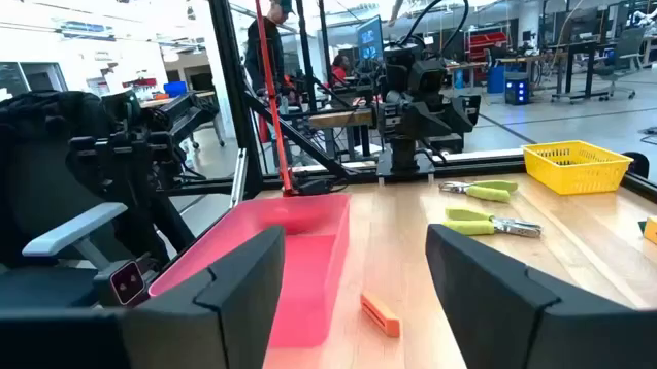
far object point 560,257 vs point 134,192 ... point 134,192
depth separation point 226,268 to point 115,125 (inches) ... 38.6
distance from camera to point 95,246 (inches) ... 39.4
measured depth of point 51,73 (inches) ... 158.5
